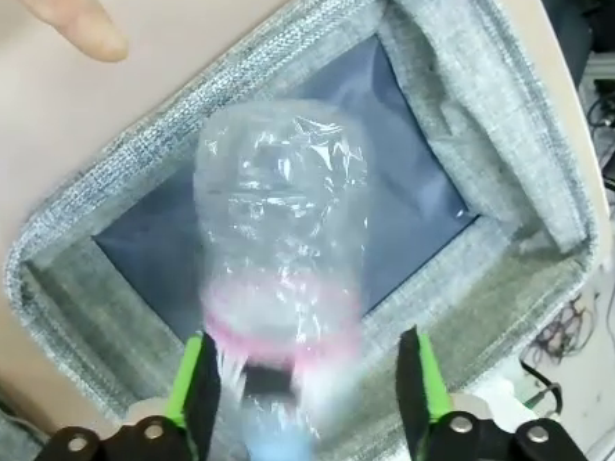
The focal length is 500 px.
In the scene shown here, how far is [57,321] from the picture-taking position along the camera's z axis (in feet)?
0.715

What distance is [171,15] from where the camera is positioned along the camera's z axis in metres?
0.257

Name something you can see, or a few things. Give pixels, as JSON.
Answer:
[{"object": "bottle", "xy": [280, 238]}]

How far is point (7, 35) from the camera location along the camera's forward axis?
0.226 metres

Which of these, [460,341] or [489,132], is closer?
[489,132]

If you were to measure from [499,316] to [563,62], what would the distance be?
0.224m

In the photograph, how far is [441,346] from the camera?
1.034 feet

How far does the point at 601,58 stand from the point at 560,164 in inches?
51.92

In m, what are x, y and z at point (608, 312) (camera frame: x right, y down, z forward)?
(1.271, 0.341, 1.838)

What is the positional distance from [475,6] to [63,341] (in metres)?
0.270

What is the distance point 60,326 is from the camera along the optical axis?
218 millimetres

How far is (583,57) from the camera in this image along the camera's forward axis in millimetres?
1075

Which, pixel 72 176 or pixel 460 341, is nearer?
pixel 72 176

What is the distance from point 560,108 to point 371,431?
296 mm

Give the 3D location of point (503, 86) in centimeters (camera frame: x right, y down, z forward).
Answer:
(11.1, -8.1, 26.2)

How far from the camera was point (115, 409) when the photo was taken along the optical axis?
0.722 feet

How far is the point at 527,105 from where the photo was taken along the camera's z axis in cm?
26.5
